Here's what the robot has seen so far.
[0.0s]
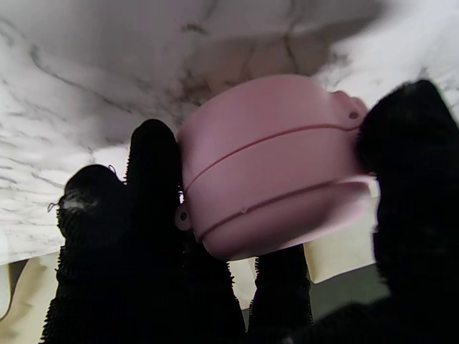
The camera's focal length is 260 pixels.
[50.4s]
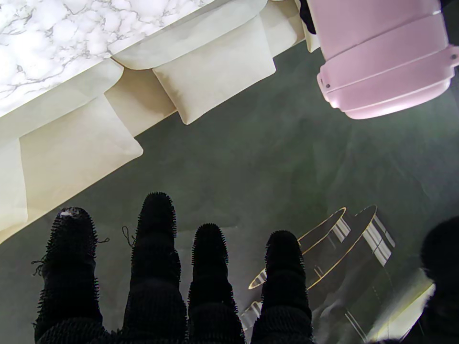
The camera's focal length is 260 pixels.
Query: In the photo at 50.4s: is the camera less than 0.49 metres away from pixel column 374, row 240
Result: no
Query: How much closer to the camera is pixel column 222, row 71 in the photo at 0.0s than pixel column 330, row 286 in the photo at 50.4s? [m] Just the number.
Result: 0.657
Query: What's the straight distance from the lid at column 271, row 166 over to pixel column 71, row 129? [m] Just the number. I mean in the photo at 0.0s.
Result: 0.081
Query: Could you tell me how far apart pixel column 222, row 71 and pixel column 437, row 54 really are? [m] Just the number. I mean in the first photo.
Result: 0.114
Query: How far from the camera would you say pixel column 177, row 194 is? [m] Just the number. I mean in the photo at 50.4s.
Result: 0.606
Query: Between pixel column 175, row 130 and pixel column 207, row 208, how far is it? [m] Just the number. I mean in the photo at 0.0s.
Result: 0.058
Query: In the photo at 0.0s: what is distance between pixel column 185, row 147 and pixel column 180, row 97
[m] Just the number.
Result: 0.025
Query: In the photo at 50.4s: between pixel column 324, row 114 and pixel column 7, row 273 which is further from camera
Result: pixel column 324, row 114
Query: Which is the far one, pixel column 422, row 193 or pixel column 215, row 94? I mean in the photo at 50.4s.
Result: pixel column 422, row 193
